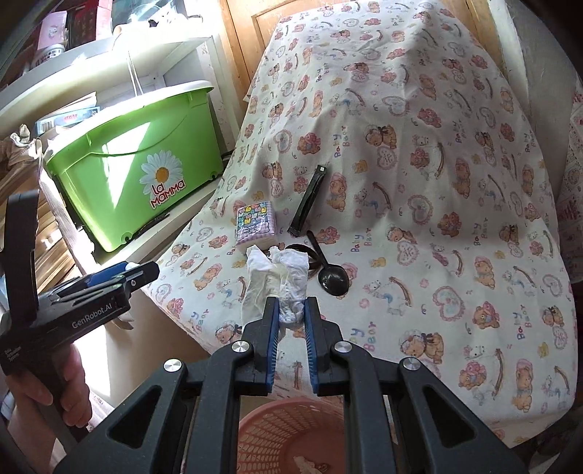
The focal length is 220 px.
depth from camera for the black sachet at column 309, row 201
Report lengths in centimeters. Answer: approx. 29.1 centimeters
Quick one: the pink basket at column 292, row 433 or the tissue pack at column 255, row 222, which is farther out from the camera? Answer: the pink basket
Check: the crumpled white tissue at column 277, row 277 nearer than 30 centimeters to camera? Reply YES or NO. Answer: YES
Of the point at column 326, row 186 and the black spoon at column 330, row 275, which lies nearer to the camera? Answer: the black spoon at column 330, row 275
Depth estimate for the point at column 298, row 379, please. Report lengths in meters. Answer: approx. 0.152 meters
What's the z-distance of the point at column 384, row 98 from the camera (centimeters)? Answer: approx. 21.4 centimeters
